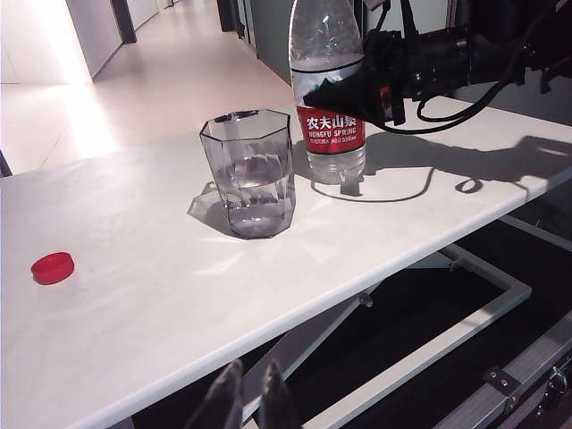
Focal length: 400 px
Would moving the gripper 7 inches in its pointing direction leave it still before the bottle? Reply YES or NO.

YES

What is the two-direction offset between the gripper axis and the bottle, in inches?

1.5 inches to the right / 1.1 inches up

